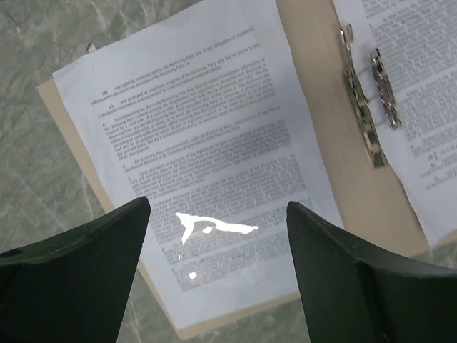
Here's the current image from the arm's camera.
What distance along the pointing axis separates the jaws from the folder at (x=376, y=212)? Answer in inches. Approximately 2.7 in.
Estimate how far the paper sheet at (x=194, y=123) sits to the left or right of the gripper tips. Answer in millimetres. Left: 27 mm.
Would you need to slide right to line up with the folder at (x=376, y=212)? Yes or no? Yes.
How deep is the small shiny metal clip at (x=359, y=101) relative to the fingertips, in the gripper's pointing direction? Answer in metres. Approximately 0.133 m.
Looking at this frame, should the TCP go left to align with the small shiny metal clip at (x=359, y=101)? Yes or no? No.
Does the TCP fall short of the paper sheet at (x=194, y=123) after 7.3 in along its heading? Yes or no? No.
